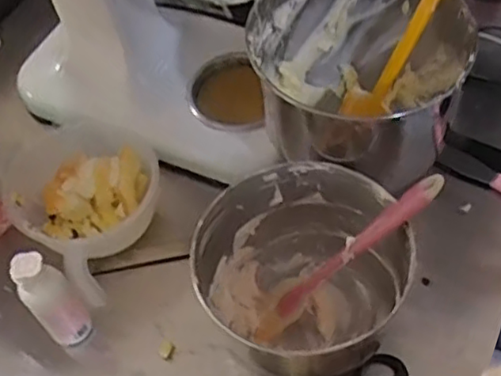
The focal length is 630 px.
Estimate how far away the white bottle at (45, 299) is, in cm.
62.6
